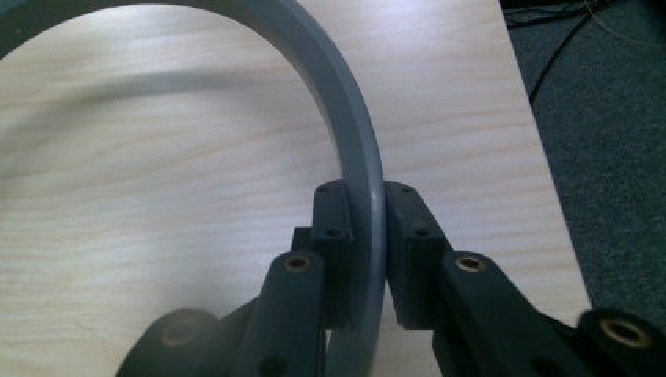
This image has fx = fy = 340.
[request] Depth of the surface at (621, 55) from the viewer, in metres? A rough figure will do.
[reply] Approx. 1.02 m
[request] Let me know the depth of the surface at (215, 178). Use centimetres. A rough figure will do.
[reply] Approx. 18 cm
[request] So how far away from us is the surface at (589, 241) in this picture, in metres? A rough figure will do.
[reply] Approx. 0.83 m
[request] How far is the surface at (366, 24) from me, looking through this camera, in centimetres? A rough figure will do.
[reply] Approx. 21 cm
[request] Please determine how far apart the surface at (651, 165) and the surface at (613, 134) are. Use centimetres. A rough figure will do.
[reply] Approx. 12 cm
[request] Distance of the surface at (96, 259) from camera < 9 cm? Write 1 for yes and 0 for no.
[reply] 0
